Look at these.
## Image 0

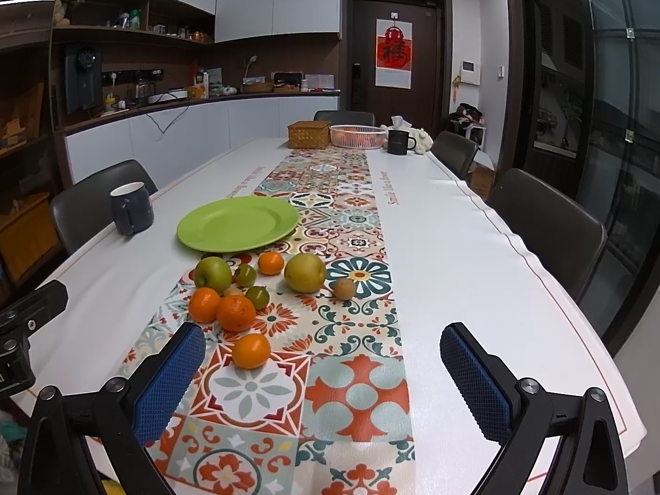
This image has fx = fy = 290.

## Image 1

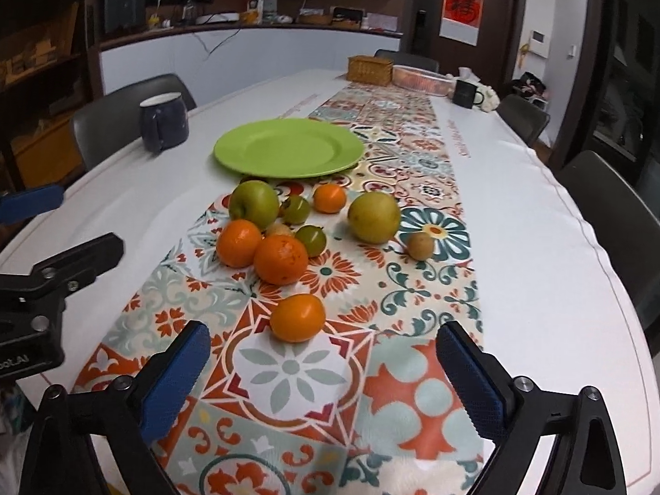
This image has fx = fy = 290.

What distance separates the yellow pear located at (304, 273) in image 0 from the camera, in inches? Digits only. 12.9
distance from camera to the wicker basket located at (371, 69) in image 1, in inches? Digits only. 36.1
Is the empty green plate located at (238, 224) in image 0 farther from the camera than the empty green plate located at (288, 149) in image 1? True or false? true
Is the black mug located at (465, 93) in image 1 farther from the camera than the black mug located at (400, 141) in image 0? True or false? false
